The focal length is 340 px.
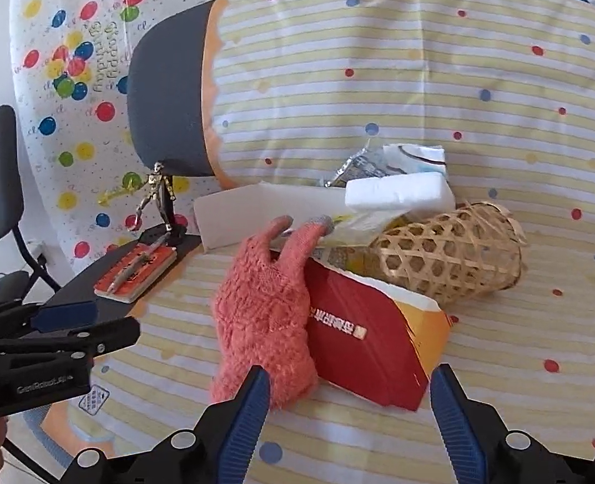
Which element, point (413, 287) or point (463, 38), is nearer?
point (413, 287)

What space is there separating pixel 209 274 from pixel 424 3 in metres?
0.408

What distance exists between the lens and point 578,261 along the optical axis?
31.9 cm

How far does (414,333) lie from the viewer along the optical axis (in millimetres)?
205

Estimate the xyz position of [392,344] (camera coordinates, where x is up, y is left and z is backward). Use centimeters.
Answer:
(-6.6, -6.1, -20.8)

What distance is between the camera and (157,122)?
1.561 feet

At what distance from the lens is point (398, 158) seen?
358 millimetres

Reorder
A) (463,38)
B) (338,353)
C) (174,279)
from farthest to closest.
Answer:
1. (174,279)
2. (463,38)
3. (338,353)

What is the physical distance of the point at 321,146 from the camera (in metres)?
0.396

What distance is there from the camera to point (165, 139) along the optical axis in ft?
1.577

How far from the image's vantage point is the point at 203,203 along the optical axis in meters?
0.408

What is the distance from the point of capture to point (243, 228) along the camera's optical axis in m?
0.447

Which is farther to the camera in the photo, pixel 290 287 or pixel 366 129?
pixel 366 129

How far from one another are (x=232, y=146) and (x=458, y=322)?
35.2cm

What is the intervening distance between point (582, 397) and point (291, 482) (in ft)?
0.744

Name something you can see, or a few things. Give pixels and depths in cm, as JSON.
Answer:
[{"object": "woven basket", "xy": [450, 259], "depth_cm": 24.2}, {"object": "glossy red carton", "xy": [367, 348], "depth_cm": 21.4}, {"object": "striped cloth", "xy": [408, 450], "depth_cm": 17.4}, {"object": "fuzzy pink knit glove", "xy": [264, 320], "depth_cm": 24.0}]

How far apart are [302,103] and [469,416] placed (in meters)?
0.376

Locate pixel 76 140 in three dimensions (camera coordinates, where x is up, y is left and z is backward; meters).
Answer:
(0.234, 0.487, -0.614)
